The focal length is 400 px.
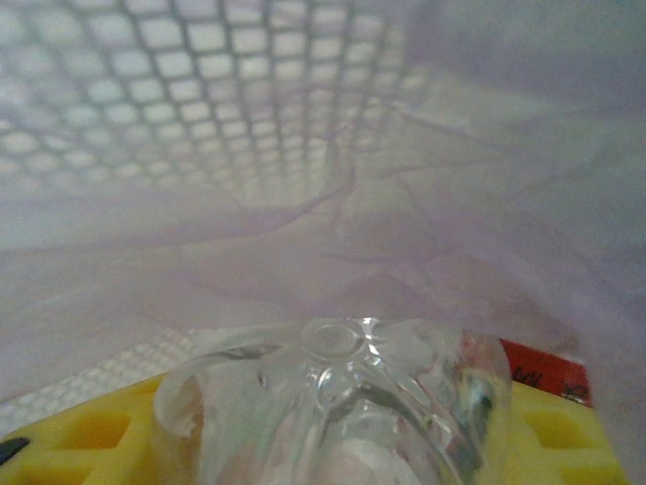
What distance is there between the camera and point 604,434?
0.210ft

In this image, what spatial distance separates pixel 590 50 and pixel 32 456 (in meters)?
0.276

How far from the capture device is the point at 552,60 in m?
0.216

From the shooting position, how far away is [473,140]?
0.230 metres

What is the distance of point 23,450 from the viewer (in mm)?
60

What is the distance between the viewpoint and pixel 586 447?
6.3 cm

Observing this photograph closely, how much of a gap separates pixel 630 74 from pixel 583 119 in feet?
0.094

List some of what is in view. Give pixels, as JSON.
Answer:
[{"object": "clear ribbed plastic bottle", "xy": [333, 404]}]

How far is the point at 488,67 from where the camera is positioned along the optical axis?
0.744ft

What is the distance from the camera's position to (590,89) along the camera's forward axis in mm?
208

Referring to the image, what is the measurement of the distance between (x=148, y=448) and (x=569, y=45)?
26.4 centimetres

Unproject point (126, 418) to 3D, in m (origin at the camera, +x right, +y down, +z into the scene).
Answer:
(-0.034, 0.031, 0.070)

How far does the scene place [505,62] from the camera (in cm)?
22.4

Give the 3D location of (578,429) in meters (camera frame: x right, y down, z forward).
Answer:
(0.045, 0.032, 0.068)
